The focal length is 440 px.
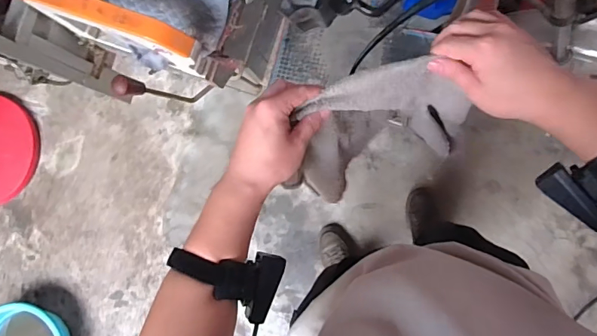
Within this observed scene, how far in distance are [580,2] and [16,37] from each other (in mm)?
1040

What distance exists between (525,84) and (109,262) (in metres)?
1.59

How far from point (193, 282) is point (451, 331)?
0.23 metres

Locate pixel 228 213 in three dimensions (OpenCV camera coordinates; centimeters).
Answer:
(-6.7, 4.4, 42.4)

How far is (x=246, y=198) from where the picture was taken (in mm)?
428

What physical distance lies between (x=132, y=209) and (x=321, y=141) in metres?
1.29

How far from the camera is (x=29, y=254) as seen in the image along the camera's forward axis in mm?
1680

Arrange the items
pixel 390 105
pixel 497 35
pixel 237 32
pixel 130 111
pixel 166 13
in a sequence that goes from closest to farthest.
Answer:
pixel 497 35, pixel 390 105, pixel 166 13, pixel 237 32, pixel 130 111

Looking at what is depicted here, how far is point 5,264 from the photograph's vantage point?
1.69m

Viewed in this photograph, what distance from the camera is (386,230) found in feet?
4.86

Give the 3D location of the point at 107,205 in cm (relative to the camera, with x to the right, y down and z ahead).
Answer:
(-71.5, 14.0, 164.0)

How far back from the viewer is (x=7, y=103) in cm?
169.5

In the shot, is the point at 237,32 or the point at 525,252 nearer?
the point at 237,32

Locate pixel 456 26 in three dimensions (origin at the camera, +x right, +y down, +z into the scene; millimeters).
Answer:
(160, -143, 445)

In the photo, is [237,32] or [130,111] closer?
[237,32]

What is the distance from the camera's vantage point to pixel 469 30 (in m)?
0.43

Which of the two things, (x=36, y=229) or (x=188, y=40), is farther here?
(x=36, y=229)

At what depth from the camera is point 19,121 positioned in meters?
1.73

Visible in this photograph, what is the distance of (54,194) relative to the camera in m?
1.69

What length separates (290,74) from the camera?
1.29 meters

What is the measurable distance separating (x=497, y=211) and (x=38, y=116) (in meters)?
1.72

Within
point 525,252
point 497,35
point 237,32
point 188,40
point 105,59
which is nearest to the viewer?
point 497,35

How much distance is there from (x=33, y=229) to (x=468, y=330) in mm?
1782
